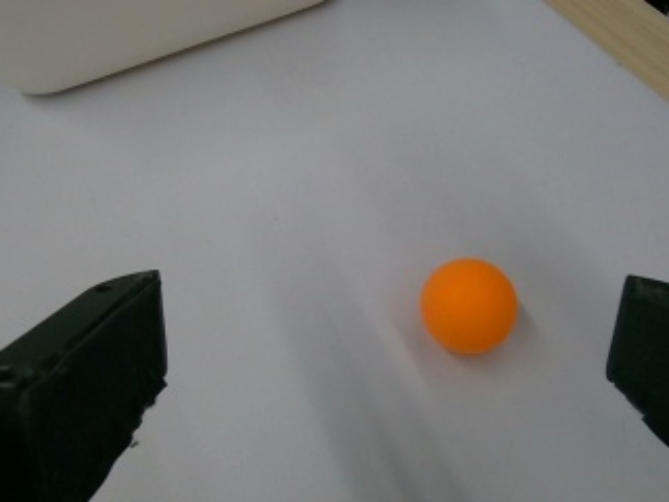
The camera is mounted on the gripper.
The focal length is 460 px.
Distance from camera to pixel (348, 170): does it exceed 20 inches?
no
Work out how far pixel (180, 415) is from the camera's viewpoint. Round it.
8 inches
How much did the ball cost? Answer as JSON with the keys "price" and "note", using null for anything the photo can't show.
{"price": null, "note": "The photo can't show what the ball cost."}
What is the distance between the camera and pixel (90, 189)? Round it.
10 inches
What depth does the camera see the ball @ (469, 306) at? Round it.
7 inches
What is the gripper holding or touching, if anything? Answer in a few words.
Nothing; its jaws are open.
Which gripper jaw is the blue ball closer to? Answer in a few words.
The ball is orange; the right jaw.
